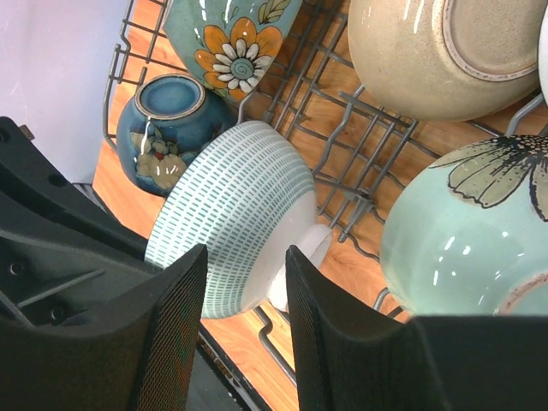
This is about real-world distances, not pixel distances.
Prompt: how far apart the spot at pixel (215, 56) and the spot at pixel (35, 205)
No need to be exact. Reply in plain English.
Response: roughly 16 cm

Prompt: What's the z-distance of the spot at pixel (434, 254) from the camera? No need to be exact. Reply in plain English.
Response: 17 cm.

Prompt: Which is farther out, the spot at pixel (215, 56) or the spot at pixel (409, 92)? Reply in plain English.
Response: The farther one is the spot at pixel (215, 56).

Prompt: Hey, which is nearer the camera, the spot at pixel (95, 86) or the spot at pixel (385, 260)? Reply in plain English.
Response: Going with the spot at pixel (385, 260).

